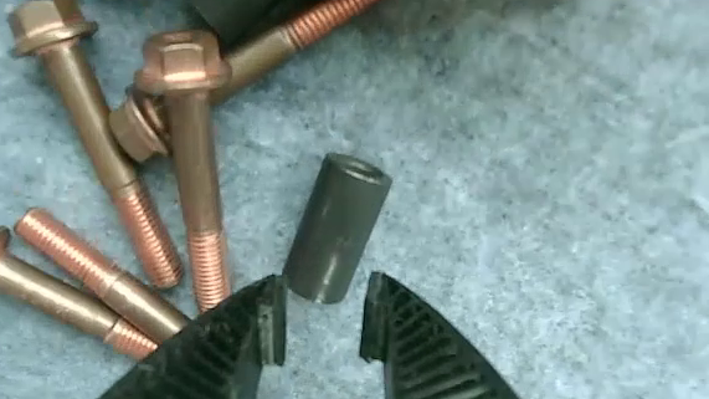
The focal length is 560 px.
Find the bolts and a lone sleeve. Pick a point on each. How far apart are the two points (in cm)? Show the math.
Bolts: pixel (194, 162), depth ≈ 12.9 cm
Lone sleeve: pixel (337, 229), depth ≈ 13.4 cm
Gap in the image plane ≈ 3.7 cm
Depth gap = 13.4 − 12.9 = 0.5 cm
Straight-line distance = √(gap in the image plane² + depth gap²) = √(3.7² + 0.5²) = 3.7 cm
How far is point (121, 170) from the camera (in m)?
0.138
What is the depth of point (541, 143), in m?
0.143
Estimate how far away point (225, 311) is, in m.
0.111
